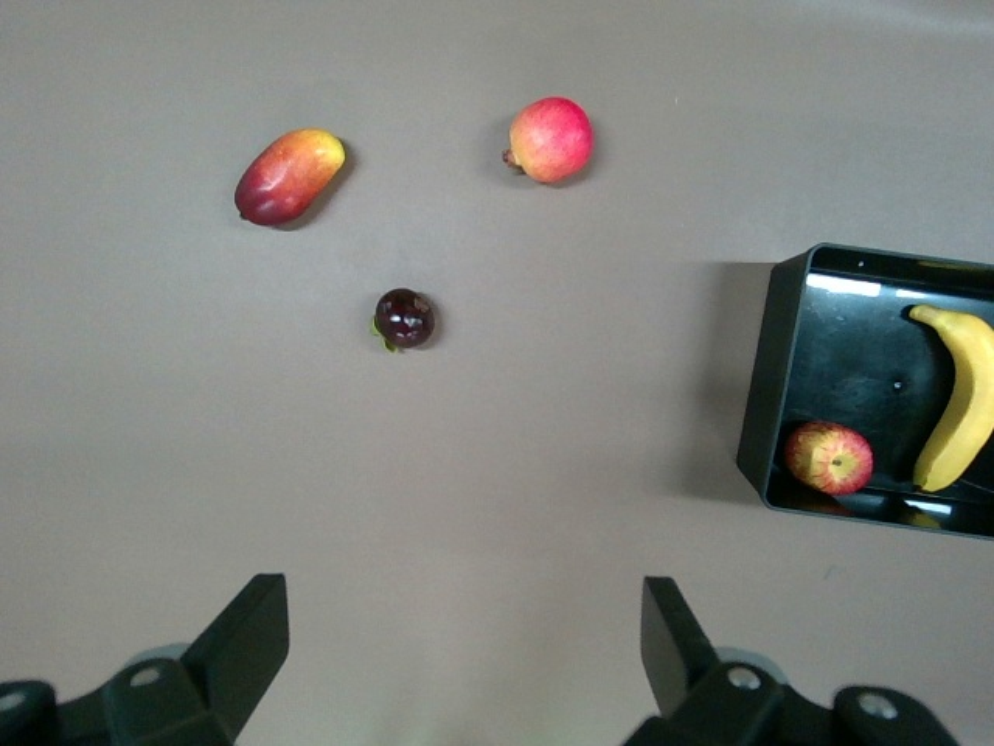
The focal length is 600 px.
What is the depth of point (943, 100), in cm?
59.2
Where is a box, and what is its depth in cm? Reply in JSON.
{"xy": [771, 373], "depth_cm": 57.5}
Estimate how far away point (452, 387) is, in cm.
65.2
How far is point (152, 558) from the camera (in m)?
0.69
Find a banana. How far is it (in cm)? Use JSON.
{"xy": [962, 397], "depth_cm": 59.6}
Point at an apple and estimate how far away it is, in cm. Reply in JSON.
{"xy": [827, 457], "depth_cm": 56.9}
